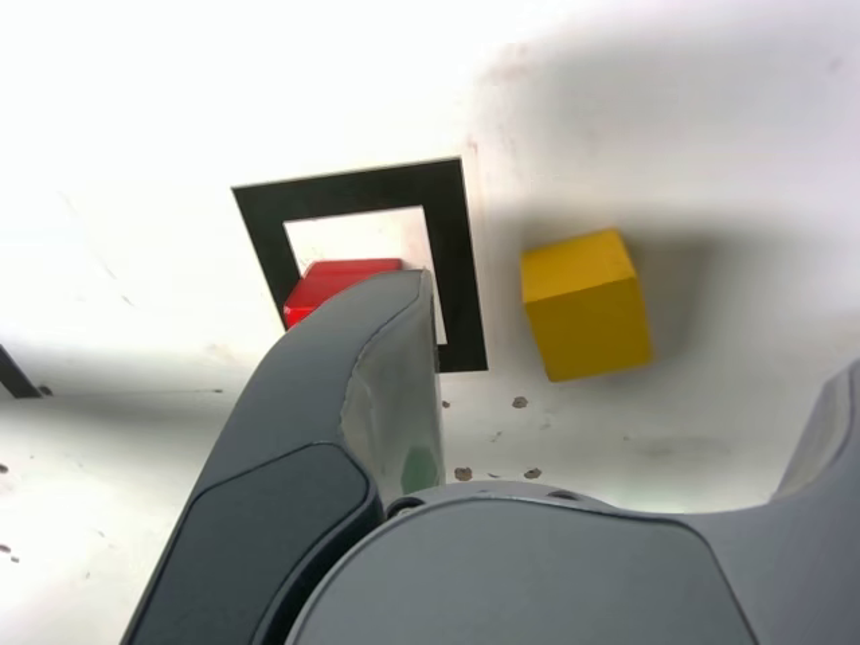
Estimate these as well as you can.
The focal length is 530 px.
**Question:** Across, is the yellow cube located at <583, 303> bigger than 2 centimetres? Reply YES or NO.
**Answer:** YES

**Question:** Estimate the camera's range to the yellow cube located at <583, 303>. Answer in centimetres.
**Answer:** about 18.6 centimetres

